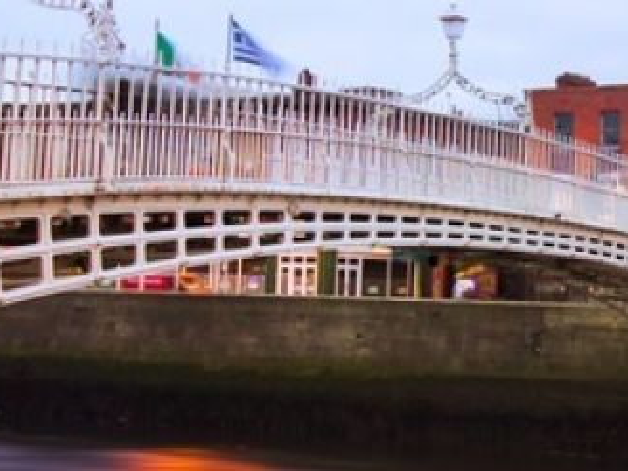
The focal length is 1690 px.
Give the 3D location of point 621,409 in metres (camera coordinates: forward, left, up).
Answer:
(27.66, -5.07, -2.87)

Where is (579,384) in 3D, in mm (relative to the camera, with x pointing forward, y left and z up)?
(28017, -4428, -2485)

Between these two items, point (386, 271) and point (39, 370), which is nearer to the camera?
point (39, 370)

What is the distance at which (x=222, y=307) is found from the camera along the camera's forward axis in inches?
1217

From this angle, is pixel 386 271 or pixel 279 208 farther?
pixel 386 271

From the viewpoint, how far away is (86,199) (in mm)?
13222

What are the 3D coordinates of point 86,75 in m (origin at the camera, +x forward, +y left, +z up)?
(13.11, 1.74, 1.23)

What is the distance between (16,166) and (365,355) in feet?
56.8

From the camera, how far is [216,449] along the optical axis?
2762 centimetres

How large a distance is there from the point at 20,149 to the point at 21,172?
0.58 feet

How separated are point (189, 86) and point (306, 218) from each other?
16.6 feet

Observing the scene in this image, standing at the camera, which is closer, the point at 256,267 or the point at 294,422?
the point at 294,422

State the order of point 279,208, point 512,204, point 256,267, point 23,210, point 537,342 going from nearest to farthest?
point 23,210 < point 279,208 < point 512,204 < point 537,342 < point 256,267

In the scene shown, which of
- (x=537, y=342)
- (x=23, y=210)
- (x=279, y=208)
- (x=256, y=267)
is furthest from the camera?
(x=256, y=267)

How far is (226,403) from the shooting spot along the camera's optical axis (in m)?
30.5

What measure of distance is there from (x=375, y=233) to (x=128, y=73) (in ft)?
12.7

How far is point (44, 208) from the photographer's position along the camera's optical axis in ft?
42.4

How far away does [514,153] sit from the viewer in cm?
2050

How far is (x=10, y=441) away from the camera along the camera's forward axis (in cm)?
2866

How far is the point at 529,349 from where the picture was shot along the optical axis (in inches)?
1114

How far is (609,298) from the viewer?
2498 cm

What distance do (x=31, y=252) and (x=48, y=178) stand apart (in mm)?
579

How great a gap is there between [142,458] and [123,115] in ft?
43.3
